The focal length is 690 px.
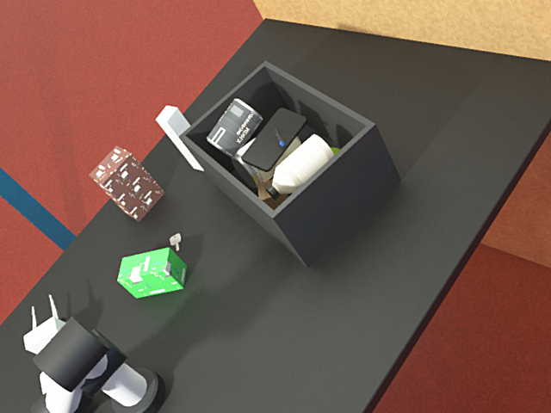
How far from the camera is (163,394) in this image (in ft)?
4.294

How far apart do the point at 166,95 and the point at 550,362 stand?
7.698ft

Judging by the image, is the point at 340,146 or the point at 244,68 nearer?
the point at 340,146

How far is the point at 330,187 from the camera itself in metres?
1.285

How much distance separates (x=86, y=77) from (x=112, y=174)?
105.82 inches

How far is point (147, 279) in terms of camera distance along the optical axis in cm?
144.3

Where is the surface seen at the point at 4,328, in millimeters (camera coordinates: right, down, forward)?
(-639, 288, 1630)

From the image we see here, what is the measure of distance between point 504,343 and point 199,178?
1.048 m

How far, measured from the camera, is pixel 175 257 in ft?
4.797

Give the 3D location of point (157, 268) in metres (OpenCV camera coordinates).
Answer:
(-0.243, 0.129, 1.425)

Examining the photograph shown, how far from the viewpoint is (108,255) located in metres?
1.631

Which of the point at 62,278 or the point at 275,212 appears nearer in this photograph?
the point at 275,212

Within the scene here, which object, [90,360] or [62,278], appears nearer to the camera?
[90,360]

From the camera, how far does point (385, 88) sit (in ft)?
5.178

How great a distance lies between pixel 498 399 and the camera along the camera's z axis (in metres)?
1.943

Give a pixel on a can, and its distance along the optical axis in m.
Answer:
(234, 128), 1.452 m

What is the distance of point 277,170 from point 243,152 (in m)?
0.125

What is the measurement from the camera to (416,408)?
6.651 feet
